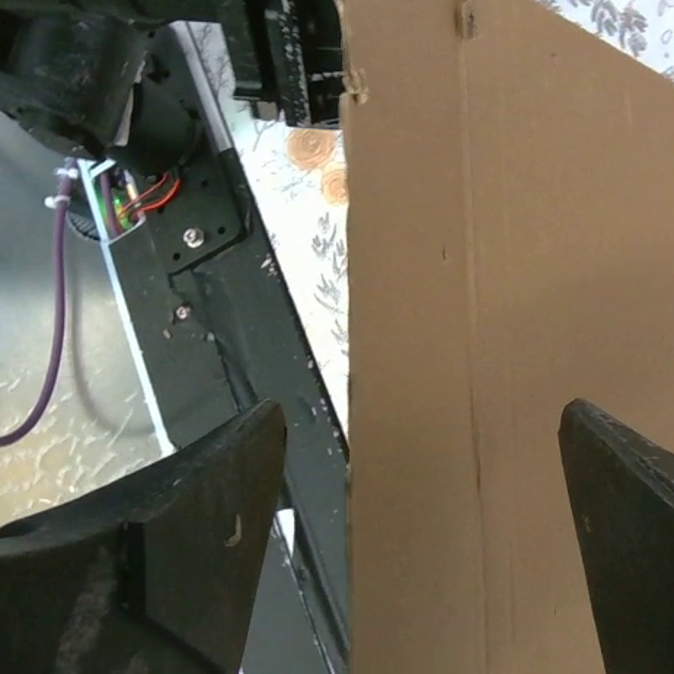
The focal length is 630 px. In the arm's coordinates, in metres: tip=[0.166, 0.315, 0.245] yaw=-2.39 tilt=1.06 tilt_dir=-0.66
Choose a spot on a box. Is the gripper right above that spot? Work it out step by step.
Box: at (559, 267)
Spot straight below the gripper: (429, 410)
Offset right in the picture ≈ 0.028 m
Offset up in the picture ≈ 0.048 m
Picture right, in the arm's axes = (cos(yaw), sin(yaw)) = (cos(-2.39), sin(-2.39)) = (-0.731, -0.683)
Picture up, in the arm's axes = (-sin(yaw), cos(yaw)) = (0.683, -0.731)
Move = offset right · picture right + offset up · picture up = 0.028 · (-0.731, -0.683) + 0.048 · (0.683, -0.731) = (0.012, -0.054) m
New position = tip + move = (0.166, 0.315) + (0.012, -0.054) = (0.178, 0.261) m
Length of the move = √(0.012² + (-0.054)²) = 0.055 m
Lined up (within 0.02 m)? 0.055 ≥ 0.02, so no
